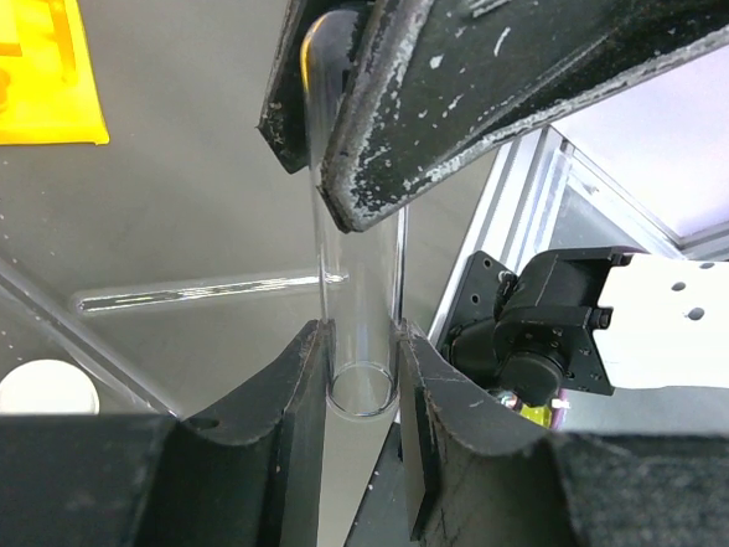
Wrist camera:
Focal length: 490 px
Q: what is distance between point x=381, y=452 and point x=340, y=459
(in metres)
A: 0.034 metres
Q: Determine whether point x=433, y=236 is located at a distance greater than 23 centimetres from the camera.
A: yes
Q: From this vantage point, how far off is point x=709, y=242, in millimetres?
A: 587 millimetres
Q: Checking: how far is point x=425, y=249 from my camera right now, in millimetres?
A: 430 millimetres
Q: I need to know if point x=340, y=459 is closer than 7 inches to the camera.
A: no
